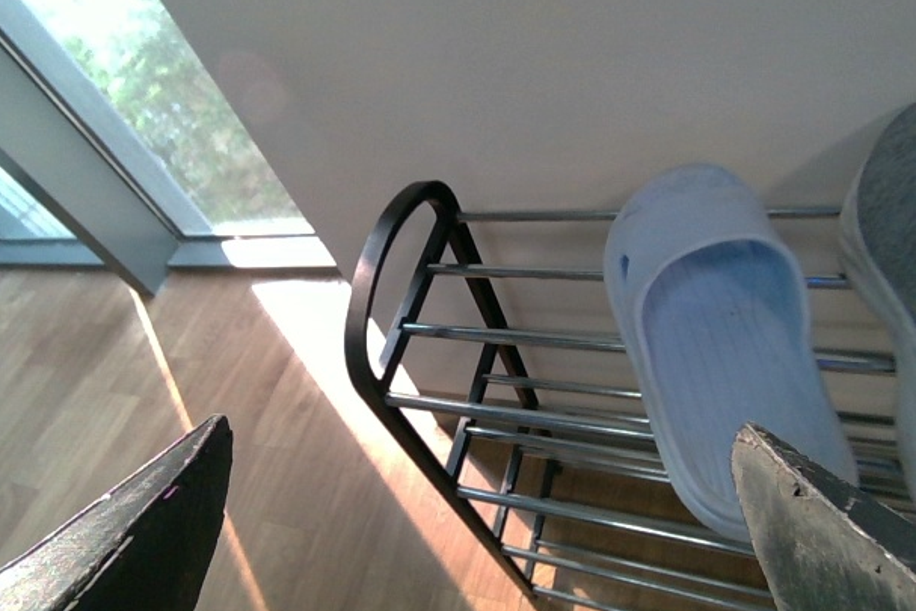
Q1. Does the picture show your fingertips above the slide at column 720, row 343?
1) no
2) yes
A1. 1

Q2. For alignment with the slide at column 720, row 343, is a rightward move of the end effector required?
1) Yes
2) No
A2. 1

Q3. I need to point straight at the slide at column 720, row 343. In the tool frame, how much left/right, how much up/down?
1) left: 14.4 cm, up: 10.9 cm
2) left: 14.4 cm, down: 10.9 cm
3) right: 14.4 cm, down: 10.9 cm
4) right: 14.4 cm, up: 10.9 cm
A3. 3

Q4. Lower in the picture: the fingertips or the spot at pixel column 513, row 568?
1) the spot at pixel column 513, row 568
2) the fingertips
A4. 1

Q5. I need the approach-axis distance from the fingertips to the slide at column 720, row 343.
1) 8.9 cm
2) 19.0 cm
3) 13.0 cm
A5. 2

